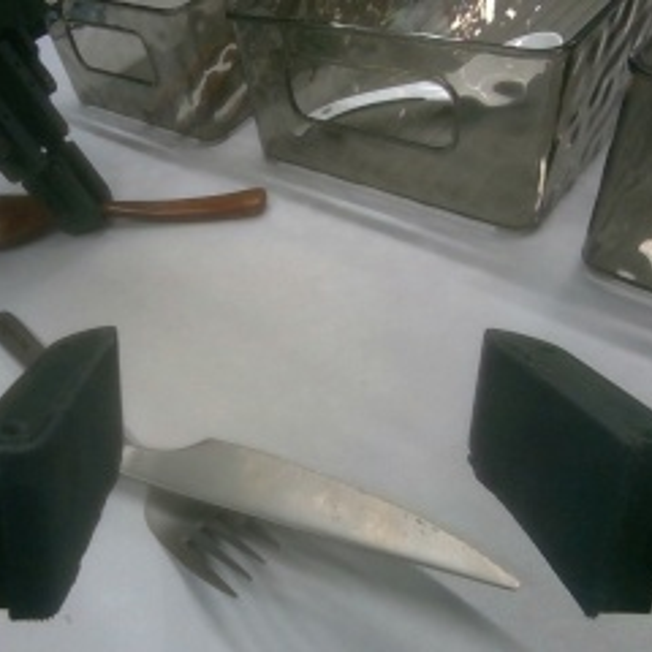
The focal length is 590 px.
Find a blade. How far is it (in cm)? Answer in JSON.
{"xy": [213, 471], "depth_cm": 18.3}
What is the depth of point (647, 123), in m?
0.170
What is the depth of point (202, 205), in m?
0.292
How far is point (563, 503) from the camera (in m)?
0.079
